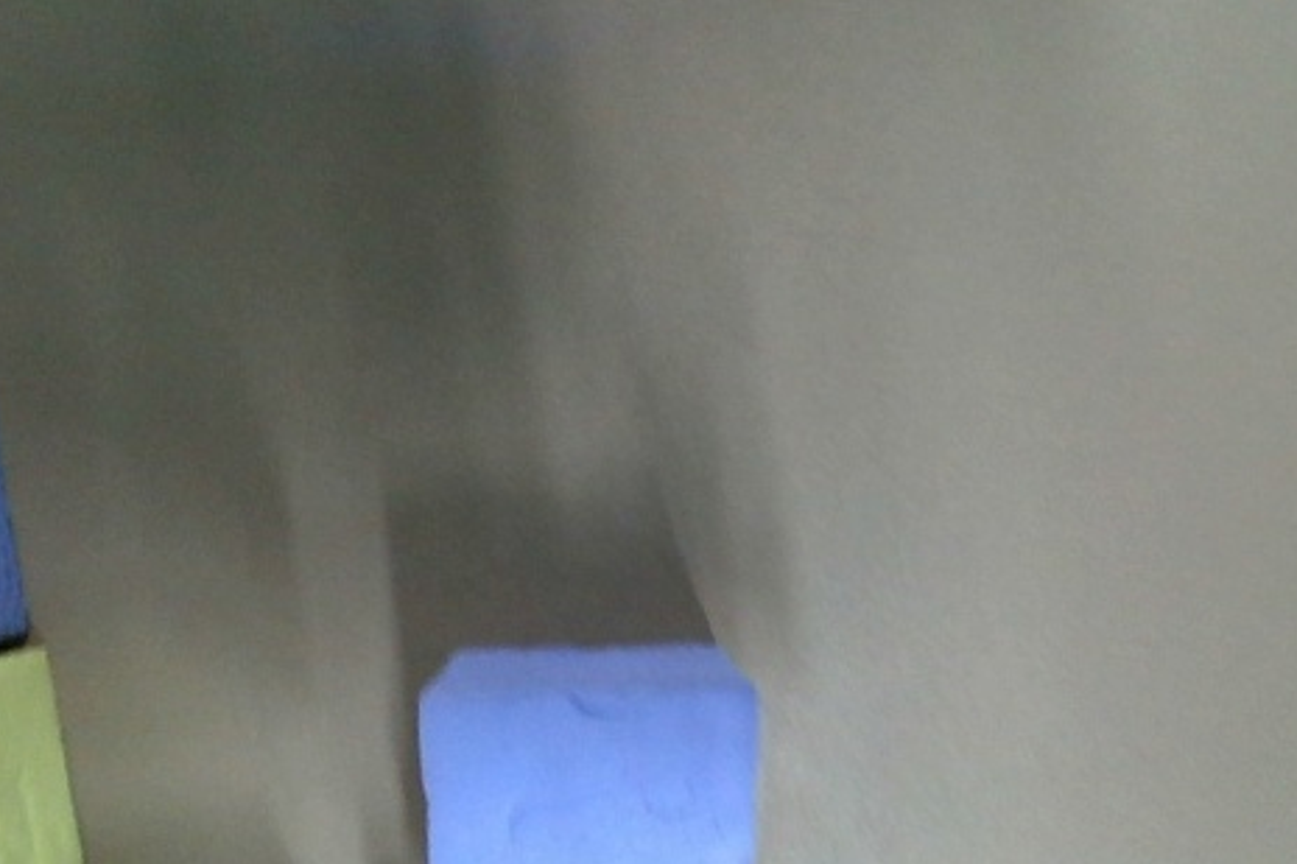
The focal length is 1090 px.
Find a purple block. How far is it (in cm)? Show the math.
Location: (588, 773)
Edge pixels: (428, 845), (752, 839)
Size in the image = sqrt((752 - 428)^2 + (845 - 839)^2) = 324 px
Real size: about 5.2 cm
Depth = focal length * real size / size in the image = 1090 * 5.2 / 324 = 17.5 cm
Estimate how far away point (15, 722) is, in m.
0.21
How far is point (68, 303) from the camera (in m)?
0.23
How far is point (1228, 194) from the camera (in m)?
0.25
